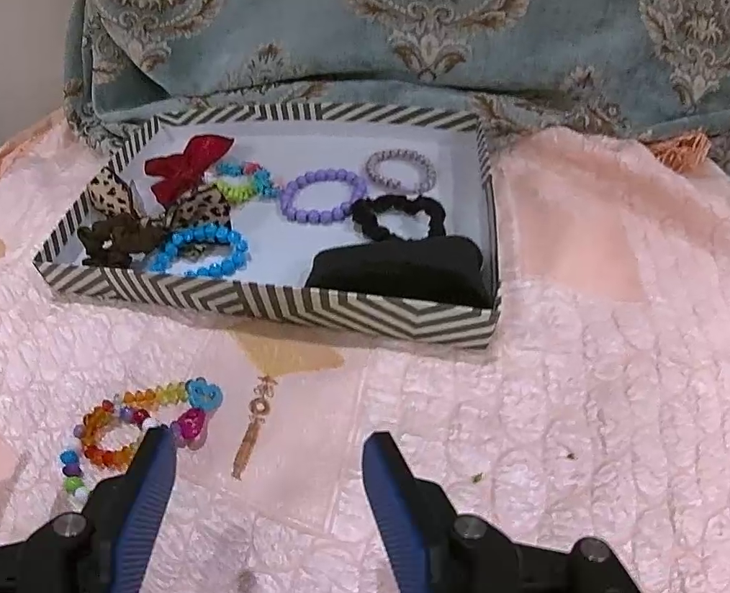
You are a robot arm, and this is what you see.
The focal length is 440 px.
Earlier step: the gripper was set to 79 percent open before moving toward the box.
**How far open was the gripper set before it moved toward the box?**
79 percent

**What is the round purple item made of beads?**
A bracelet

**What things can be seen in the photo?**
Striped box, beaded bracelets, hair ties, red bow, black case, bedspread, patterned fabric, gripper fingers

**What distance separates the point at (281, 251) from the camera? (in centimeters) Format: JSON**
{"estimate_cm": 30.4}

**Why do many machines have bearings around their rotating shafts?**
Bearings support the shaft and reduce friction so it can turn smoothly.

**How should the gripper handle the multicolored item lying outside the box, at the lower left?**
Grip it gently and lift it slowly so the string does not snap or snag.

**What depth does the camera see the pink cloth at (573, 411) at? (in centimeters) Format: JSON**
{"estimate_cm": 21.8}

